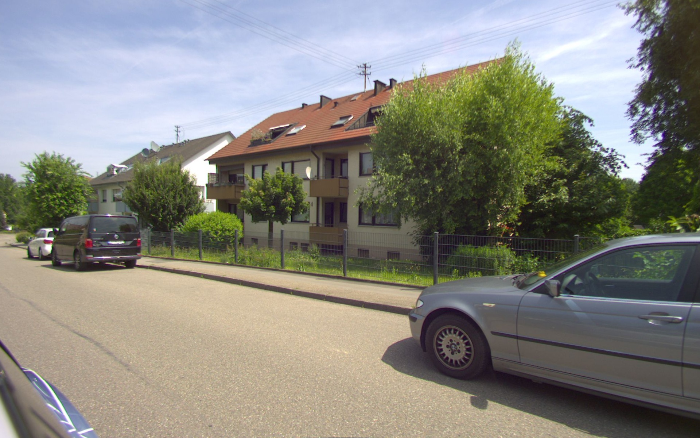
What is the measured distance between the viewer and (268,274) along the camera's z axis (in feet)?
33.6

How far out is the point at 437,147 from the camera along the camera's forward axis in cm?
1232

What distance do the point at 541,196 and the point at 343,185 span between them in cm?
1061

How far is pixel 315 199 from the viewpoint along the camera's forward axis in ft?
72.9

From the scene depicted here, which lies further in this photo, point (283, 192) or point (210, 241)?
point (210, 241)

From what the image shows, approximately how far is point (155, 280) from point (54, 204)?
35.2m

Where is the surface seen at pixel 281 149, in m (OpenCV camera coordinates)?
(-4.02, -4.21, 23.22)

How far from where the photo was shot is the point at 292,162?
77.5ft

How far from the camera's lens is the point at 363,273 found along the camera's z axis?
10.9 m

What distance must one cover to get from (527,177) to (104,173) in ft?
166

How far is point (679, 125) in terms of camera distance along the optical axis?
447 inches

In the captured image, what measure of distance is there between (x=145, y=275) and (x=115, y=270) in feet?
7.55

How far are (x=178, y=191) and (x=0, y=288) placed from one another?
14530mm

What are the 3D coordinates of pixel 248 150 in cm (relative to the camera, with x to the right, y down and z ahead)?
(-697, -478, 2648)

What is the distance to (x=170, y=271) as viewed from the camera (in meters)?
12.1

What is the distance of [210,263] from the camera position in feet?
43.5

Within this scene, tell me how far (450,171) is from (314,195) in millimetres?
10463

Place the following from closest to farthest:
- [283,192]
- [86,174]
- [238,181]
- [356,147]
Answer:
[283,192]
[356,147]
[238,181]
[86,174]

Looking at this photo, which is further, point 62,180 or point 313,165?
point 62,180

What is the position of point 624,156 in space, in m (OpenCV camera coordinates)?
(9.50, -2.03, 12.33)

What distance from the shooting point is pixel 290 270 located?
36.0 ft

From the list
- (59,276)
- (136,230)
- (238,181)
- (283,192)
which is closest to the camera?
(59,276)

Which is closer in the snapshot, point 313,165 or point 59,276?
point 59,276
